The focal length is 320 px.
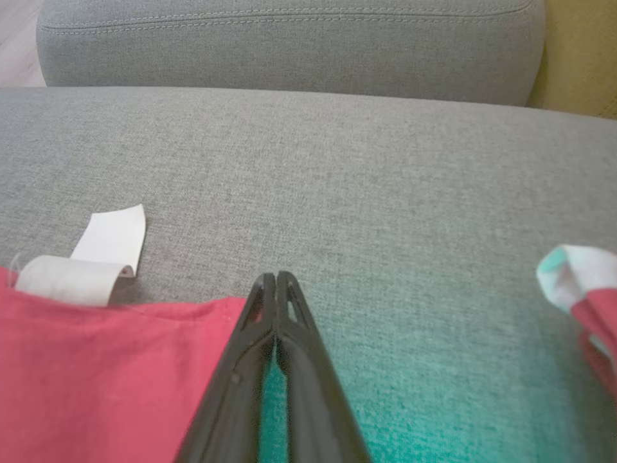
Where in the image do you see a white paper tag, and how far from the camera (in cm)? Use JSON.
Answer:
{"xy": [114, 244], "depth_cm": 11.7}

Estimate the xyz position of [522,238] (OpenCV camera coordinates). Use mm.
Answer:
(79, 3, 125)

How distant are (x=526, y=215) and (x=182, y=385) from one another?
0.455 ft

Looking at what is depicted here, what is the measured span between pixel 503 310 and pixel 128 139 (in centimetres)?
17.9

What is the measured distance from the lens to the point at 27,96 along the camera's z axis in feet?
0.634

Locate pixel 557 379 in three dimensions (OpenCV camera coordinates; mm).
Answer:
(74, 44, 96)

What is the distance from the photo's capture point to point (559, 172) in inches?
5.97

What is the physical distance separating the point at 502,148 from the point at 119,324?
0.586 feet

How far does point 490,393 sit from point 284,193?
0.098 metres

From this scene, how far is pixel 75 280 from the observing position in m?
0.101

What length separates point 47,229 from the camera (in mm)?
120

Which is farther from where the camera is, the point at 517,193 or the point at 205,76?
the point at 205,76

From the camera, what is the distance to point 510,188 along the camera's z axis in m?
0.141

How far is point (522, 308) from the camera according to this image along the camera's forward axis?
0.356 feet

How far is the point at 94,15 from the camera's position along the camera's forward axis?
0.301 meters

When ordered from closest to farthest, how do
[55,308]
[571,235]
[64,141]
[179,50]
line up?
[55,308], [571,235], [64,141], [179,50]

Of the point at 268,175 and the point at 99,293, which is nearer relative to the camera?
the point at 99,293

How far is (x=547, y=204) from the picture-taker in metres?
0.137
